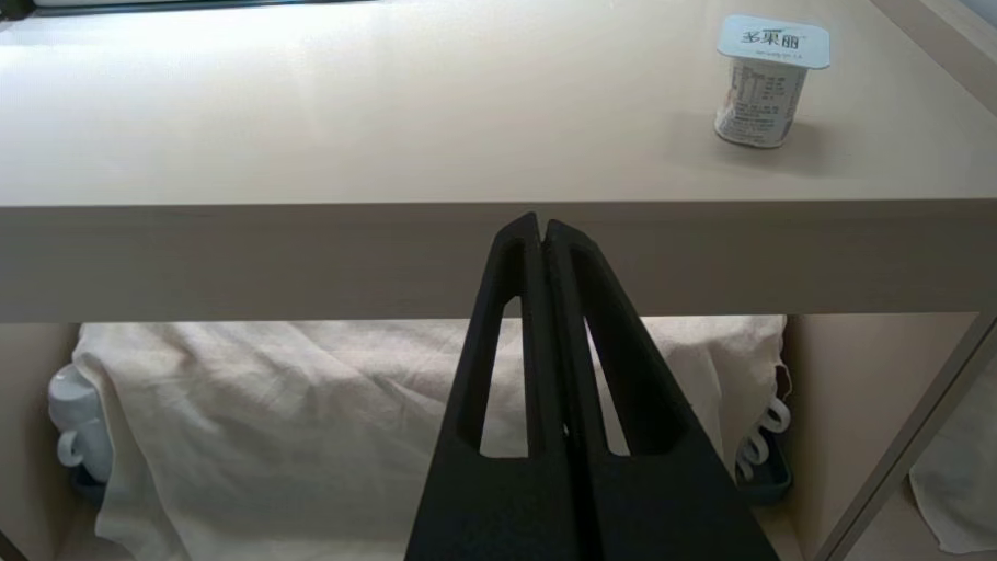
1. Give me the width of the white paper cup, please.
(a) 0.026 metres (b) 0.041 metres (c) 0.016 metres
b
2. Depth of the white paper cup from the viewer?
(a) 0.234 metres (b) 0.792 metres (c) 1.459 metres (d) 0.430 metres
d
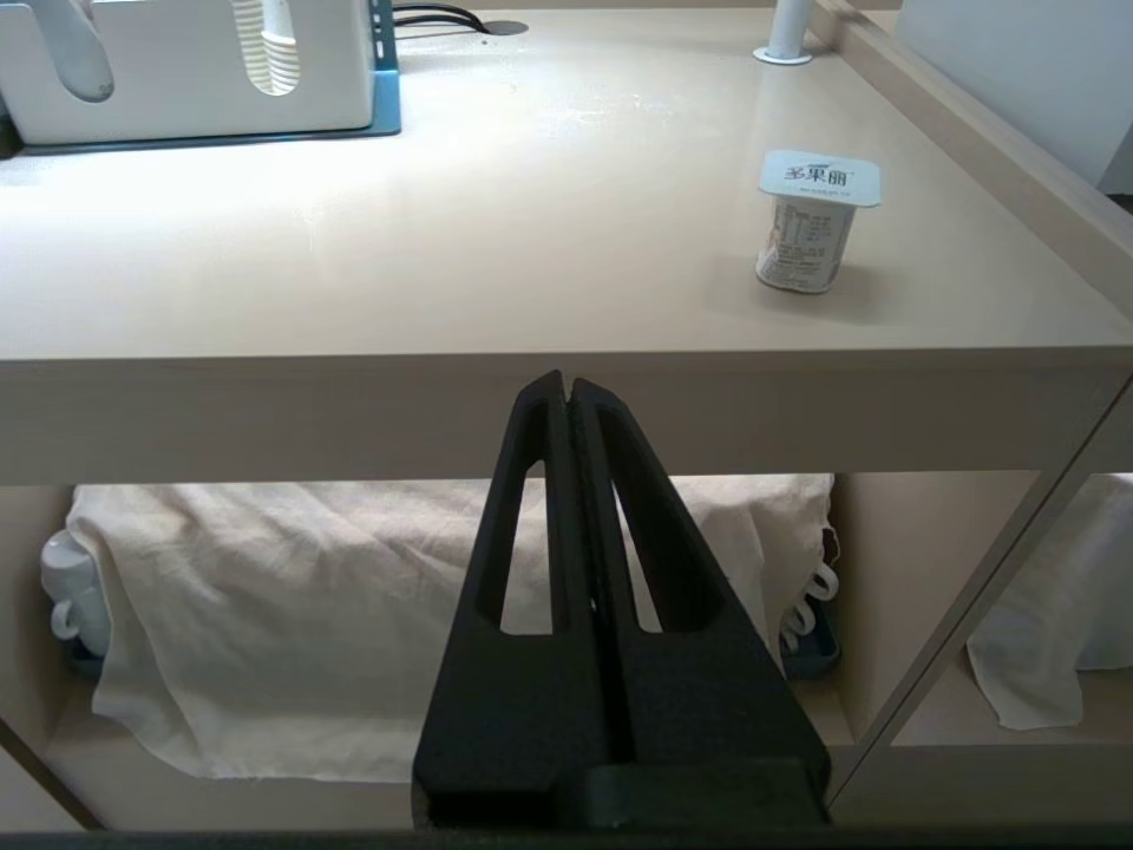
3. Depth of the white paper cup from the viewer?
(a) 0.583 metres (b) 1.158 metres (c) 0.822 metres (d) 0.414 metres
d
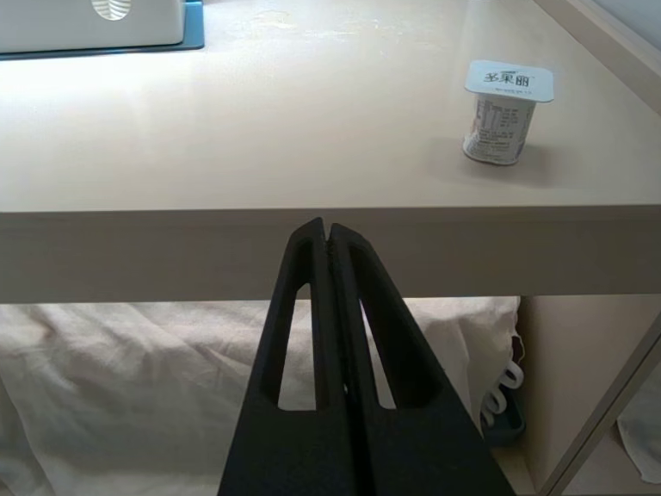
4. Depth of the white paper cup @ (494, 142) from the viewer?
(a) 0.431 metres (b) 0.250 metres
a
